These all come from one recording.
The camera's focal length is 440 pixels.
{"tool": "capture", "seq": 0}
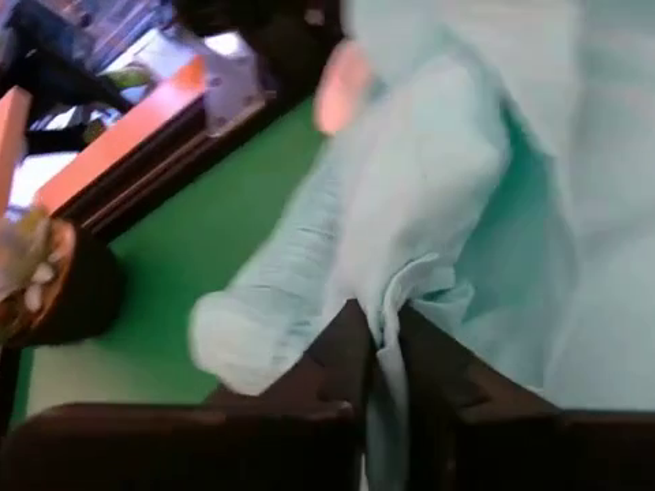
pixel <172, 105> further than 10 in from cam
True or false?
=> True.
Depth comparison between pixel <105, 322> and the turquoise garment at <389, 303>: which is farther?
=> Pixel <105, 322>.
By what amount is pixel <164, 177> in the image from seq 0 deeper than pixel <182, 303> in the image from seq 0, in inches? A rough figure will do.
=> 2 in.
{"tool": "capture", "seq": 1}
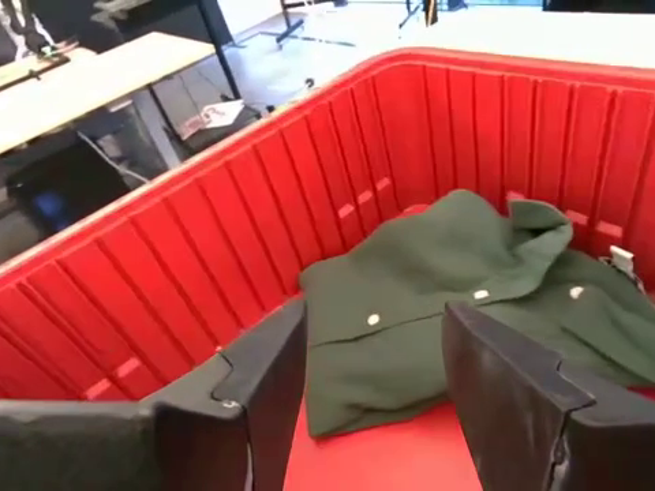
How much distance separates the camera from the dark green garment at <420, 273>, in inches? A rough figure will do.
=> 16 in.
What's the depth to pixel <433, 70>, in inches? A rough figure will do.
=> 18 in.
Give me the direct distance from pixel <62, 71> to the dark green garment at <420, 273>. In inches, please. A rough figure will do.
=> 94 in.
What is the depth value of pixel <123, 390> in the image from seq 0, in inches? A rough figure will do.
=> 12 in.
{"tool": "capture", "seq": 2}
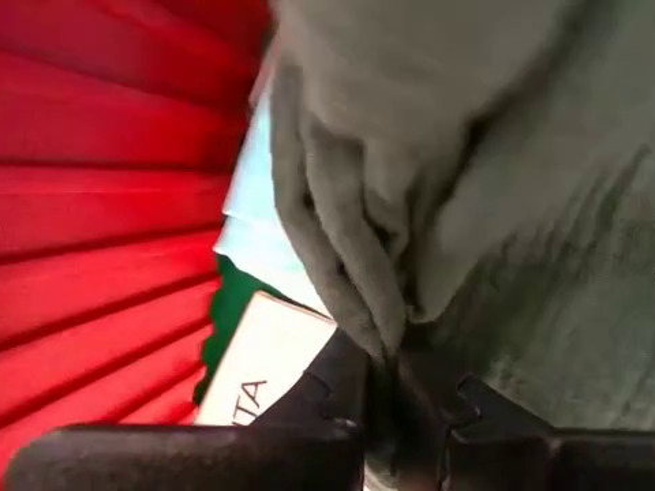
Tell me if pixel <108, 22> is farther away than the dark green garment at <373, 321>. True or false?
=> True.
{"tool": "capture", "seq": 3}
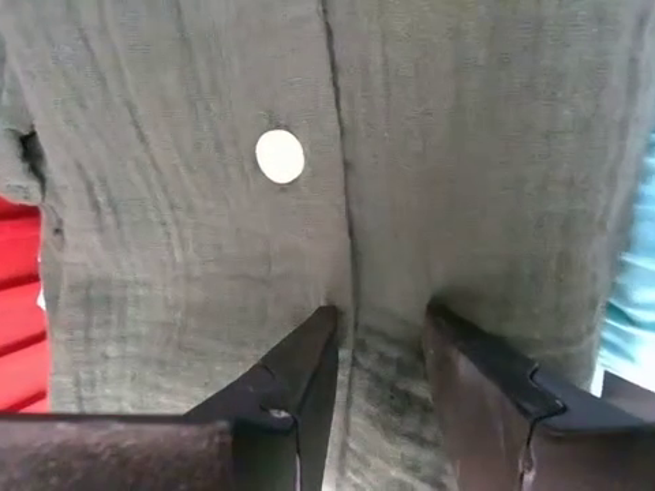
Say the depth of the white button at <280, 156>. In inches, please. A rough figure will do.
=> 4 in.
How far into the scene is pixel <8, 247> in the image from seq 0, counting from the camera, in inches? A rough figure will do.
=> 12 in.
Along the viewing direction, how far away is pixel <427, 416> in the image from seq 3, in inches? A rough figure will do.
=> 4 in.
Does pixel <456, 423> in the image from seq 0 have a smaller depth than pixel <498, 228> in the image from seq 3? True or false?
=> True.
